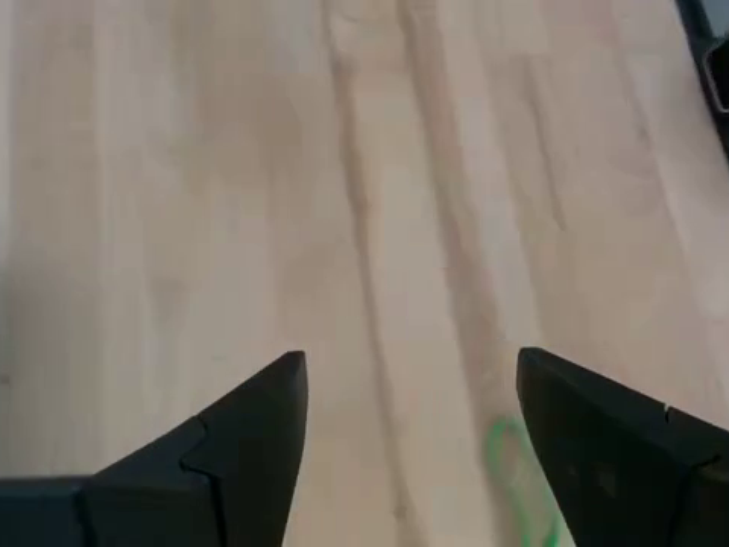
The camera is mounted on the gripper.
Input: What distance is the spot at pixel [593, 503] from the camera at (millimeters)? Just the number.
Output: 78
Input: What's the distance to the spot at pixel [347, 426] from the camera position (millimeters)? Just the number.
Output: 247
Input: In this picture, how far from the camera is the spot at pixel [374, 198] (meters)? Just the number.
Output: 0.276
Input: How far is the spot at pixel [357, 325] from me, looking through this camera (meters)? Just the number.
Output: 0.259
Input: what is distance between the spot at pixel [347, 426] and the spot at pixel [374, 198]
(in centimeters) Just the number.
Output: 12.3
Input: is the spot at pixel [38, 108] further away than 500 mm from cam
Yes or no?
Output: no
